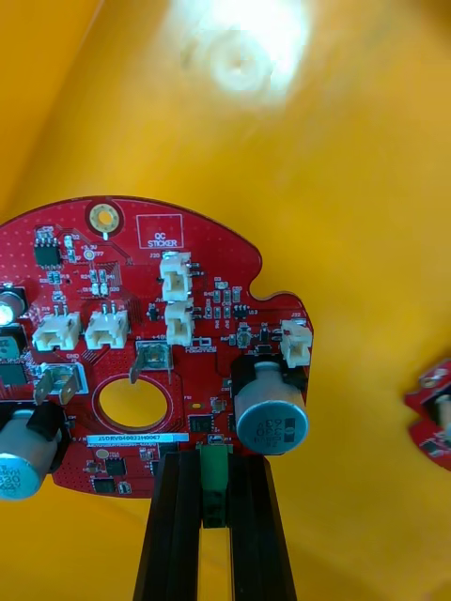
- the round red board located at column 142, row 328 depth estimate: 3.9 in
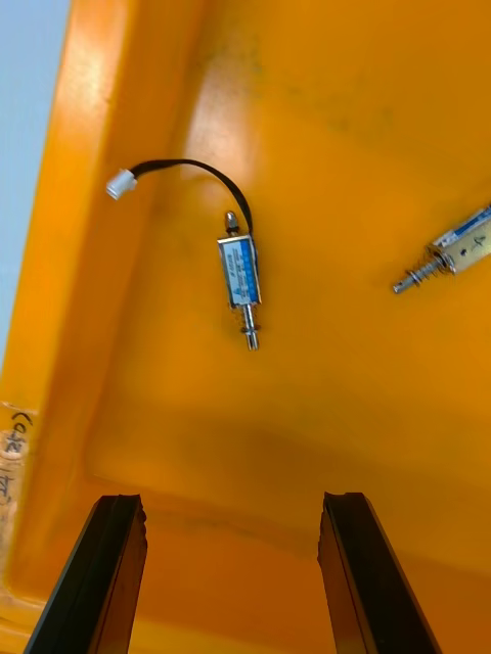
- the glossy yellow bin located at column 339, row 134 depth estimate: 6.6 in
